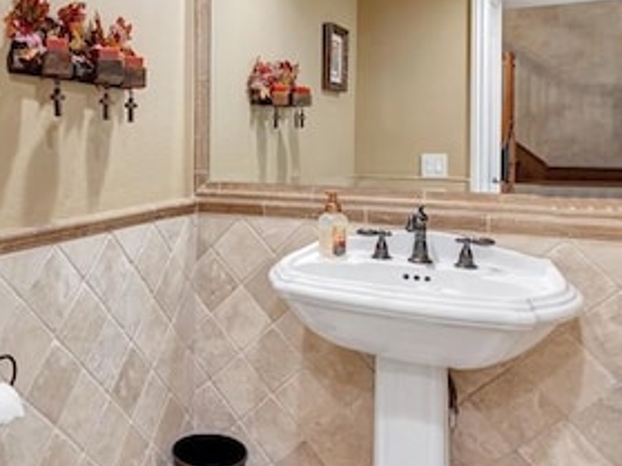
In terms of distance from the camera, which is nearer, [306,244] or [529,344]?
[529,344]

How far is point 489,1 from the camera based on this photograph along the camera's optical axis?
209 cm

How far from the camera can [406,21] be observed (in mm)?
2204

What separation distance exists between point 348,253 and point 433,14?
840 mm

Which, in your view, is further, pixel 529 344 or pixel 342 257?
pixel 342 257

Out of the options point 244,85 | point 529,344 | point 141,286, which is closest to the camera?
point 529,344

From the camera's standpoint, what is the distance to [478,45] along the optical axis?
2123 millimetres

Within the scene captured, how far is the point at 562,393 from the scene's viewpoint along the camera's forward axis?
1.97 metres

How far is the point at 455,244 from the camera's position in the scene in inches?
77.6

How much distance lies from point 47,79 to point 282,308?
1.08 metres

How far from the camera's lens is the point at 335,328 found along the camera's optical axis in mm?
1672

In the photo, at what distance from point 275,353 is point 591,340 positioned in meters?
0.87

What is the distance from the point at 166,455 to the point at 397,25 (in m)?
1.60

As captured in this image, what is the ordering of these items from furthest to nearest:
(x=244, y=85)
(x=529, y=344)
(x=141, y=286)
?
(x=244, y=85)
(x=141, y=286)
(x=529, y=344)

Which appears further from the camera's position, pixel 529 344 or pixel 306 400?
pixel 306 400

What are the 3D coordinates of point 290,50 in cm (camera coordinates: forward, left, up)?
(225, 8, 64)

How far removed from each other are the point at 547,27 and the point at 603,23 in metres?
0.13

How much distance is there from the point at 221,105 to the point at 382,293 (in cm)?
98

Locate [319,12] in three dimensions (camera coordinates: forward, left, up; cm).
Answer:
(224, -3, 77)

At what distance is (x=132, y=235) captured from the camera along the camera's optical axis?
185 cm

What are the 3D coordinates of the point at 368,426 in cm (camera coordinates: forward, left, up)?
(215, -15, -58)

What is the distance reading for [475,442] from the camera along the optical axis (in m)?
2.06

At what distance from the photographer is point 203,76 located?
2.17 m
